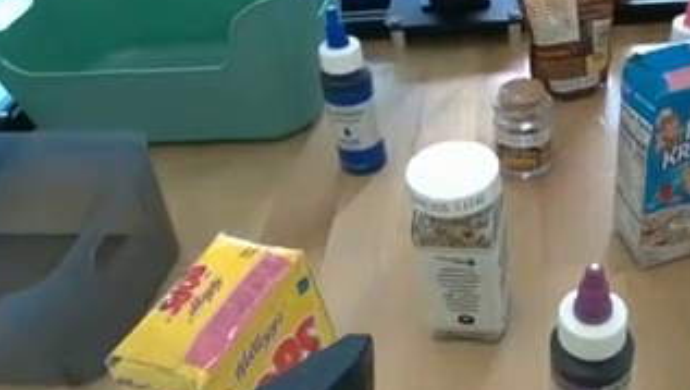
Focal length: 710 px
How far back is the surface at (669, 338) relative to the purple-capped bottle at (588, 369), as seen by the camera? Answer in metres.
0.091 m
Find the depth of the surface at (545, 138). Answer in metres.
0.470 m
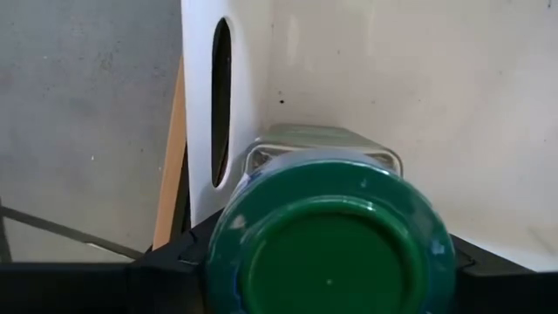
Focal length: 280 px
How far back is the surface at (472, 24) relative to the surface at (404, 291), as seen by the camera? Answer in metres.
0.066 m
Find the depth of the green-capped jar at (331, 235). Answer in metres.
0.058 m
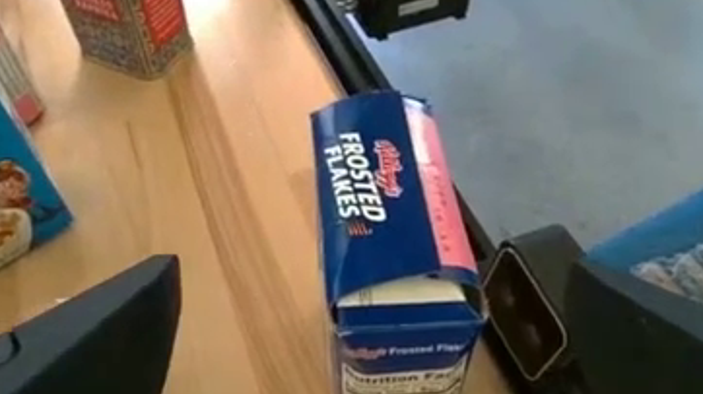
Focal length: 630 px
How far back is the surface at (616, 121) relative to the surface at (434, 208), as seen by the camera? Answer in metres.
1.318 m
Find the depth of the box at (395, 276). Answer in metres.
0.151 m
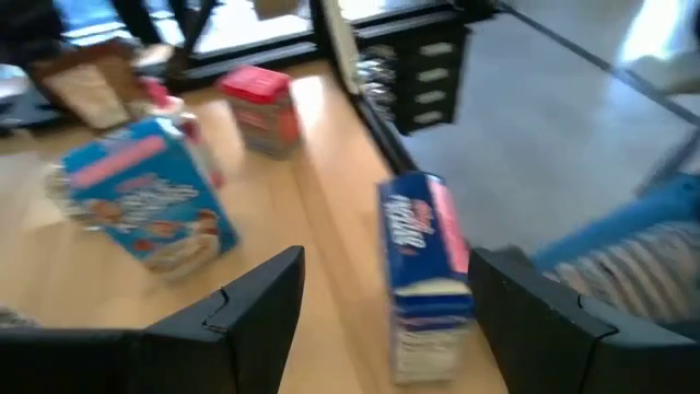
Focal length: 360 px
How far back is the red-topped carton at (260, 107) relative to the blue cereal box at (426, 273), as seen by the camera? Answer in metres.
0.195 m
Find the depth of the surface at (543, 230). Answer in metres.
1.266 m
